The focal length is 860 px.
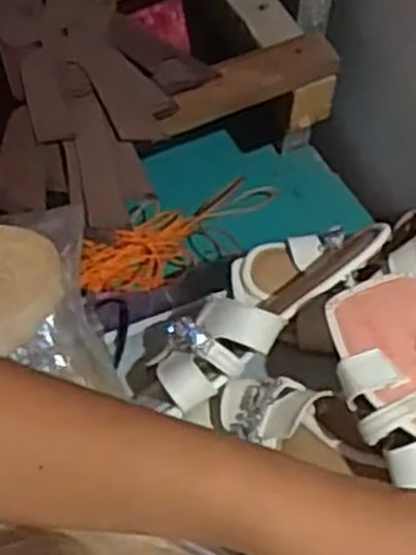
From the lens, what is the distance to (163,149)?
940mm

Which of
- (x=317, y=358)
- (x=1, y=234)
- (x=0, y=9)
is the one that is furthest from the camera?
(x=0, y=9)

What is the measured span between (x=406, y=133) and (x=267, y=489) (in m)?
0.65

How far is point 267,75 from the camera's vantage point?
0.73m

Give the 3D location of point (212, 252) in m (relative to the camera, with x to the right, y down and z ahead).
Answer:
(0.004, -0.025, 0.860)

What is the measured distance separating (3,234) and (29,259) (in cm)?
2.1

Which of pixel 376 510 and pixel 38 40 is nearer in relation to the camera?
pixel 376 510

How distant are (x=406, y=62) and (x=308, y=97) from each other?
4.67 inches

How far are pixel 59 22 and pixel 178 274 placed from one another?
0.26 m

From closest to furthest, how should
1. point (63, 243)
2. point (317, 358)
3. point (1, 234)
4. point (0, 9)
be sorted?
point (1, 234)
point (63, 243)
point (317, 358)
point (0, 9)

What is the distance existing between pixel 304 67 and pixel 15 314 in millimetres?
422

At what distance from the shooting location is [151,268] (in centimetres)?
83.8

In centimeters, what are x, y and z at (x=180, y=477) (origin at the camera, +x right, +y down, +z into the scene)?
(-0.9, 6.8, 28.9)

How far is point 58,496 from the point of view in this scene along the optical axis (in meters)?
0.30

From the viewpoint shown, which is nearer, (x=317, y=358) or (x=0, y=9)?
(x=317, y=358)

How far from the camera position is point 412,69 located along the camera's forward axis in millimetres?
818

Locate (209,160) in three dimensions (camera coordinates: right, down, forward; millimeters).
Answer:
(2, -128, 942)

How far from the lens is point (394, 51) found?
812 mm

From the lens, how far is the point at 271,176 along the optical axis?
905 millimetres

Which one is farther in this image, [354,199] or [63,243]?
[354,199]

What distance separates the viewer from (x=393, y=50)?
0.81m

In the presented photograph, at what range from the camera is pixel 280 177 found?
2.960 ft

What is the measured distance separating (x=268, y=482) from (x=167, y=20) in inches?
28.68
